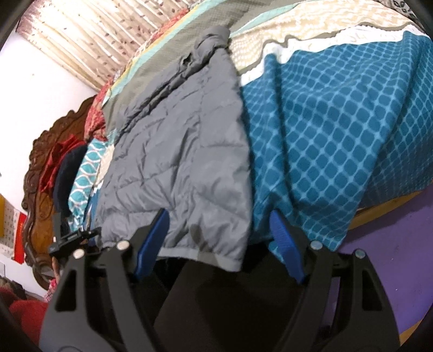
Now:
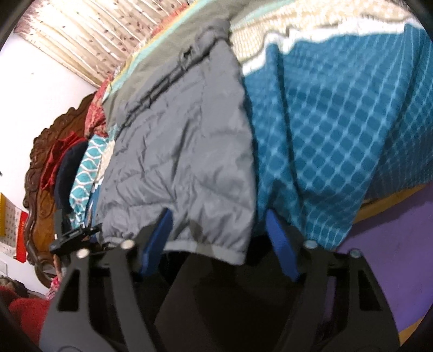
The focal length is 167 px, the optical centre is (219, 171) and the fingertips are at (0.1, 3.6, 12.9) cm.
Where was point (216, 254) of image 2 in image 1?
[215, 261]
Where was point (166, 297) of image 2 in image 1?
[167, 298]
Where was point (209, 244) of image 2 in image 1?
[207, 252]
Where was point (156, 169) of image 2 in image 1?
[155, 178]
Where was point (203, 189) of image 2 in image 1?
[201, 199]
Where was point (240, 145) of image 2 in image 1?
[237, 158]
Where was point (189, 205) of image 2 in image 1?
[188, 214]
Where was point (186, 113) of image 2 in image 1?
[185, 122]
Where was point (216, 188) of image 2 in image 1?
[214, 199]
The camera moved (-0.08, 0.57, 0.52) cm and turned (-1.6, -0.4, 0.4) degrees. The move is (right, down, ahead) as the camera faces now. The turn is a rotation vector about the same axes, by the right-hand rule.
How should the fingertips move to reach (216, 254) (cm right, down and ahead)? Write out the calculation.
In image 1: (215, 261)
Lens distortion: too large to triangulate
Depth ≈ 12.7 cm
Right of the camera ≈ -0.2 cm
Down from the camera ≈ 6.9 cm
Offset = (right, down, depth) - fingertips = (-0.2, 6.9, 12.7) - (0.1, 3.6, 12.9) = (-0.3, 3.3, -0.2) cm
Between the fingers? no
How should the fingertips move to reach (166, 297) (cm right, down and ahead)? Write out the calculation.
In image 1: (167, 298)
Lens distortion: too large to triangulate
Depth ≈ 17.1 cm
Right of the camera ≈ -7.1 cm
Down from the camera ≈ 17.2 cm
Offset = (right, down, depth) - fingertips = (-7.1, 17.2, 17.1) - (0.1, 3.6, 12.9) = (-7.2, 13.6, 4.2) cm
Between the fingers? no
